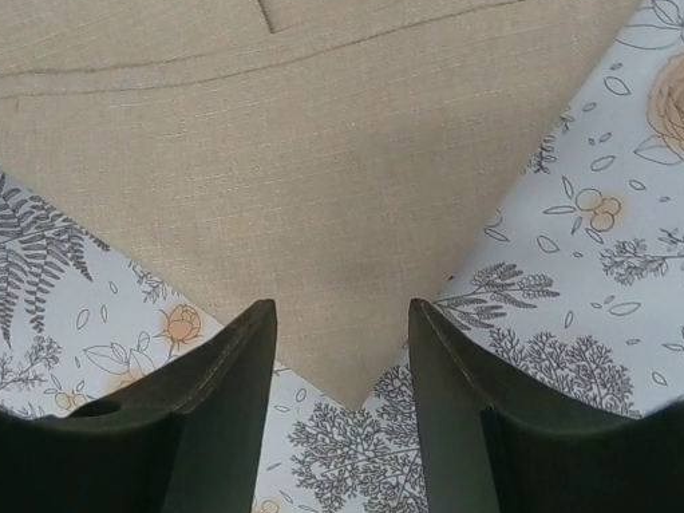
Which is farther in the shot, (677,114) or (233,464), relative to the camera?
(677,114)

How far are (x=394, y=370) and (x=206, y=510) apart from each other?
159 mm

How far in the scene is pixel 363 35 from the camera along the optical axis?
7.95 inches

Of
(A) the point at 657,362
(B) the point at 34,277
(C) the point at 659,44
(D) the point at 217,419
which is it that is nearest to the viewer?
(D) the point at 217,419

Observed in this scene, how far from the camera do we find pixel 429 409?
114mm

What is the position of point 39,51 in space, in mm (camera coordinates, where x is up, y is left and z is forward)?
(87, 129, 221)

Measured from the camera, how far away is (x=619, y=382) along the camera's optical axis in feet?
0.689

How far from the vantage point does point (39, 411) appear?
0.283m

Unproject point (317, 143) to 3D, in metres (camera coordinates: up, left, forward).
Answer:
(0.046, 0.010, 0.216)

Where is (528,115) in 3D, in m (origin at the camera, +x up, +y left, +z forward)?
(0.052, -0.069, 0.193)

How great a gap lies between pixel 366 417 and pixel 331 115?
0.133 m

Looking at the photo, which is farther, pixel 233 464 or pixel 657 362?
pixel 657 362

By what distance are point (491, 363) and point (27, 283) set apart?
0.253m

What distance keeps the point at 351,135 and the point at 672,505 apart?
0.190 meters

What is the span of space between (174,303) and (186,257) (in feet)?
0.135

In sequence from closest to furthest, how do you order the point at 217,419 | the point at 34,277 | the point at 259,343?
the point at 217,419 < the point at 259,343 < the point at 34,277

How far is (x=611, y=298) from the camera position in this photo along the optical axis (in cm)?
20.3

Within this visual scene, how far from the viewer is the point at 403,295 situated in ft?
0.673

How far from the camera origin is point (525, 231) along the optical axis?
205 mm

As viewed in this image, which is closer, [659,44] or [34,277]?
[659,44]

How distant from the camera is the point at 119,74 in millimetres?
225

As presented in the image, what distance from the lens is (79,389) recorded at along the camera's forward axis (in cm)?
27.3

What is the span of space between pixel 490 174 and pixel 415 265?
46 mm
